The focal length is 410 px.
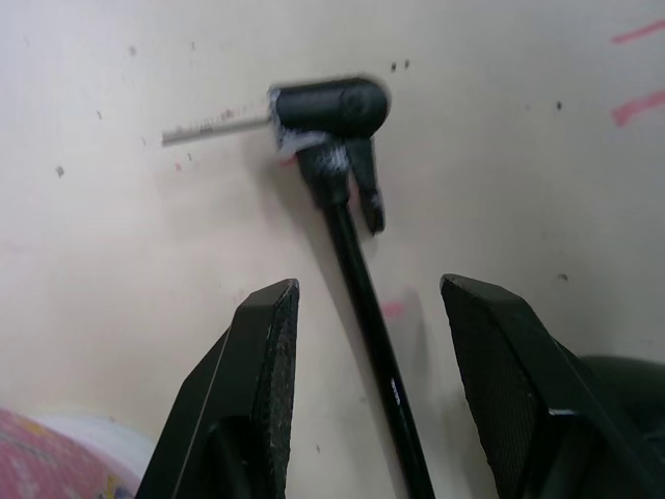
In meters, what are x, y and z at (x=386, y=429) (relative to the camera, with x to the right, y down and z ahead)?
(0.015, 0.050, 0.113)

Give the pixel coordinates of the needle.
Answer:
(209,129)

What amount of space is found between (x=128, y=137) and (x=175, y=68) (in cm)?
2.7

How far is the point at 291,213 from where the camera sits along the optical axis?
0.398 feet

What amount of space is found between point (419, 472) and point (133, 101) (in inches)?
5.49

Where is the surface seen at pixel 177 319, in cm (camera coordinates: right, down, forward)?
(-4.6, 2.2, 12.3)

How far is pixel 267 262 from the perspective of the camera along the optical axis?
122 mm

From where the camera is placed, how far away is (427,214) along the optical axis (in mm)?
116

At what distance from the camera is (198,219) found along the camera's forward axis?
0.409 ft

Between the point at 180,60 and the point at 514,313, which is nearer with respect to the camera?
the point at 514,313

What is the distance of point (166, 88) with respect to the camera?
128 mm

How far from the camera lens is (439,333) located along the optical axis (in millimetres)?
113

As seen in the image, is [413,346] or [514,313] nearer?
[514,313]

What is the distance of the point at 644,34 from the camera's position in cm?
11.5

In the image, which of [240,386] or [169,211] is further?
[169,211]

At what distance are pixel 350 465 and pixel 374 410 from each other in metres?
0.017

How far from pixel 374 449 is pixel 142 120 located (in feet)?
0.397

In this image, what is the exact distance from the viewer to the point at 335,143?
10.5cm
